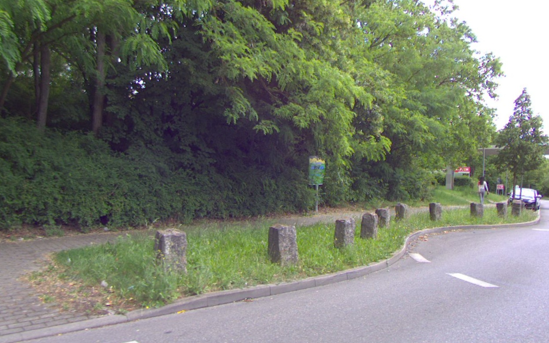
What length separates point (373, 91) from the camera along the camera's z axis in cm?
1198

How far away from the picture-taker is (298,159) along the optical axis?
17353 mm

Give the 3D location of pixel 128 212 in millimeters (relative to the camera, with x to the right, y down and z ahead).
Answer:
(-3243, 874, 9381)

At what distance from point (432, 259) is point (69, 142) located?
8.39 metres

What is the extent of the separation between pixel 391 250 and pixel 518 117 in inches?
914

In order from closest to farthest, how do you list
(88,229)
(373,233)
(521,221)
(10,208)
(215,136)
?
(10,208), (88,229), (373,233), (215,136), (521,221)

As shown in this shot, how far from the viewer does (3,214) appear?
7631 millimetres

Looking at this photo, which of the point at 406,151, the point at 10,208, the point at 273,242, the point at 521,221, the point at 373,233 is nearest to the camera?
the point at 273,242

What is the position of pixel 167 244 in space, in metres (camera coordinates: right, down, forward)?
(-1.35, 0.89, 5.37)

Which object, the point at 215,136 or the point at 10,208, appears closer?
the point at 10,208

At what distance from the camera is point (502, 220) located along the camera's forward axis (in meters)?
16.3

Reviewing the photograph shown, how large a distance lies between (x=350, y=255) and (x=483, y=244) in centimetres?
507

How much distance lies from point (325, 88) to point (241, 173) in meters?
3.52

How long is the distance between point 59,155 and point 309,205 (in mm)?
9072

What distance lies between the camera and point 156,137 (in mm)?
11039

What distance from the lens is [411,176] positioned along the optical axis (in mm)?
24766

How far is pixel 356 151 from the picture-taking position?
12.9 metres

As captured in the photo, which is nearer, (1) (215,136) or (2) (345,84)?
(2) (345,84)

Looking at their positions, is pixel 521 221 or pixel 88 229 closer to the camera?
pixel 88 229

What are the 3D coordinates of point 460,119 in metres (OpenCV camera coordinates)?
(11.89, -3.21, 29.18)

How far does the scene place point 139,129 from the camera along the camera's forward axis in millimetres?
11018

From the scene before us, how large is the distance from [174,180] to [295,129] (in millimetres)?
3962

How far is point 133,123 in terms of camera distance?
35.8 feet
